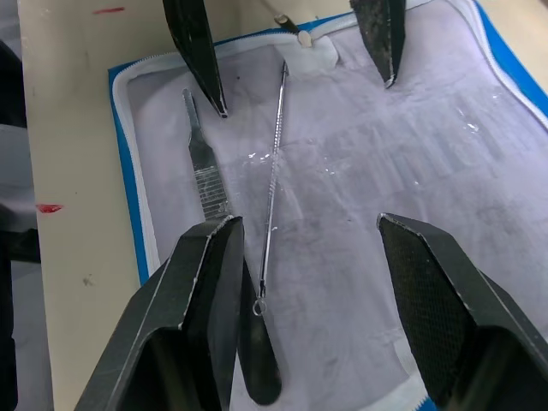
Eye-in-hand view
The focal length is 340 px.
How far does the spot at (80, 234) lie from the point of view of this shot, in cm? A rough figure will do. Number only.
13
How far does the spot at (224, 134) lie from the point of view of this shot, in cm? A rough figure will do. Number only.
14
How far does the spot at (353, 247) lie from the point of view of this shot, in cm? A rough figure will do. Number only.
12
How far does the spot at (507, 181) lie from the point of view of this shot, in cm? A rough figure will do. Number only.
13
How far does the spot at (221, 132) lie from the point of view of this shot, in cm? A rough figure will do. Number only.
14
